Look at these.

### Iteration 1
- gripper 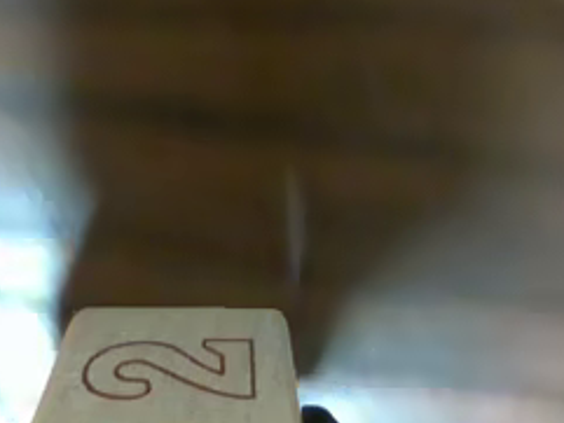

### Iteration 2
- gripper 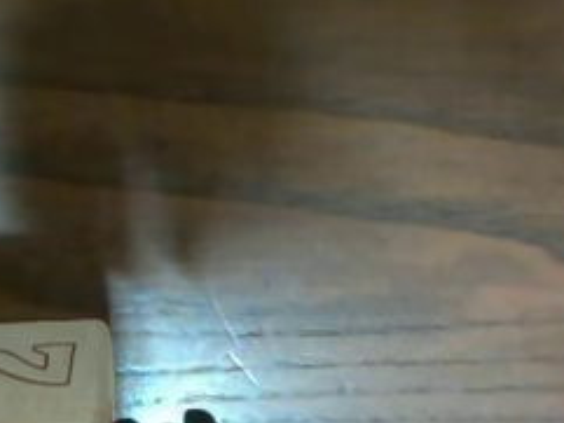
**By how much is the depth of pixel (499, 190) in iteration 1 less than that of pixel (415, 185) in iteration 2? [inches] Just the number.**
0.9

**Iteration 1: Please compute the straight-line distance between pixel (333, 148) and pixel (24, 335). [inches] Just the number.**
1.9

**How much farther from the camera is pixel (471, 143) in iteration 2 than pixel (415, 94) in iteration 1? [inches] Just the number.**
1.1

